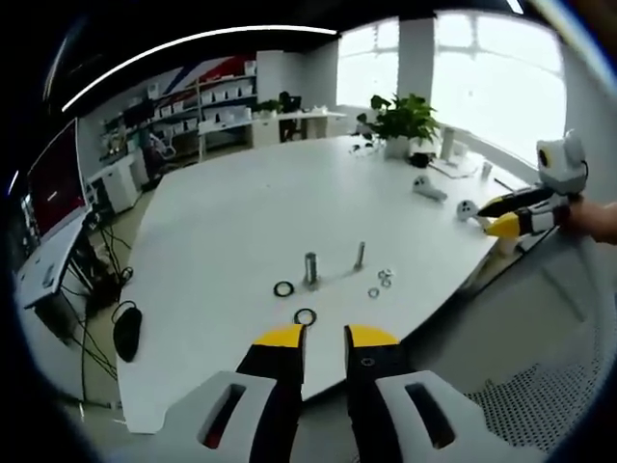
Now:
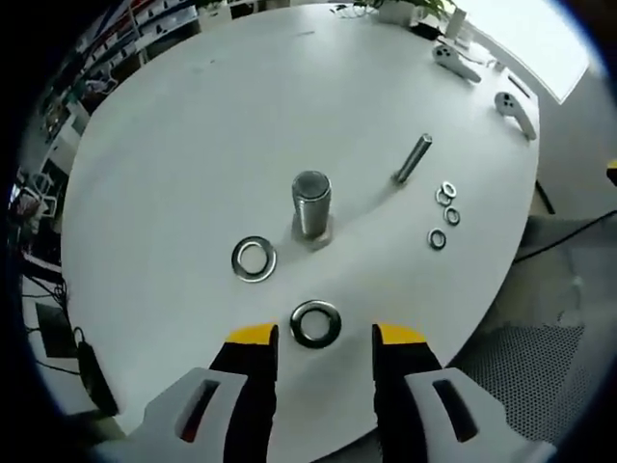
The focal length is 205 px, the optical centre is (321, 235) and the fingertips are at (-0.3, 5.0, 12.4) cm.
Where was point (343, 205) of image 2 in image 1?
[327, 276]
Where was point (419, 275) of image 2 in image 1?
[361, 307]
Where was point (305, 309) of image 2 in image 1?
[302, 311]
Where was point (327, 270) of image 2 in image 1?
[315, 299]
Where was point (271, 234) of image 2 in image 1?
[293, 282]
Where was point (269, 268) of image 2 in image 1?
[290, 294]
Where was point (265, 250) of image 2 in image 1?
[290, 287]
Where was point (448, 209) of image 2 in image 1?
[385, 280]
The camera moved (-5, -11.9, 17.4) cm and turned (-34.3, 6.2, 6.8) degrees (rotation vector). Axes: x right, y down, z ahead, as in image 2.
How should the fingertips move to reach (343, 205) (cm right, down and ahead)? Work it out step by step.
In image 1: (327, 276)
Lens distortion: small
With the camera's turn undone = (327, 276) rotated by (34.3, -6.2, -6.8) degrees = (301, 148)
Parallax in y = 148 - 205 = -57 px
Pixels from centre = 148 - 235 = -87 px
Depth = (focal length * move down - pixels from centre * move ahead) / parallax = (205 * (-11.9) - (-87) * 17.4) / (-57) = (-2439.5 - (-1513.8)) / (-57) = -925.7 / (-57) = 16.2 cm
Right of the camera = (x - centre x) * depth / focal length = (343 - 321) * 16.2 / 205 = 1.7 cm
Down from the camera = (y - centre y) * depth / focal length = (205 - 235) * 16.2 / 205 = -2.4 cm
Offset = (right, down, depth) - fingertips = (1.7, -2.4, 16.2) - (-0.3, 5.0, 12.4) = (2.0, -7.4, 3.8) cm
Would closing now pinch that exact spot? no
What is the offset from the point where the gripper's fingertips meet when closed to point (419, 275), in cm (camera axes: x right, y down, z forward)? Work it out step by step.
In image 1: (361, 307)
Lens distortion: small
With the camera's turn undone = (361, 307) rotated by (34.3, -6.2, -6.8) degrees = (338, 177)
Parallax in y = 177 - 275 = -98 px
Pixels from centre = 177 - 235 = -58 px
Depth = (focal length * move down - pixels from centre * move ahead) / parallax = (205 * (-11.9) - (-58) * 17.4) / (-98) = (-2439.5 - (-1009.2)) / (-98) = -1430.3 / (-98) = 14.6 cm
Right of the camera ~ 7.7 cm
Down from the camera ~ 3.1 cm
Offset = (right, down, depth) - fingertips = (7.7, 3.1, 14.6) - (-0.3, 5.0, 12.4) = (8.0, -1.9, 2.2) cm
Would closing now pinch that exact spot? no
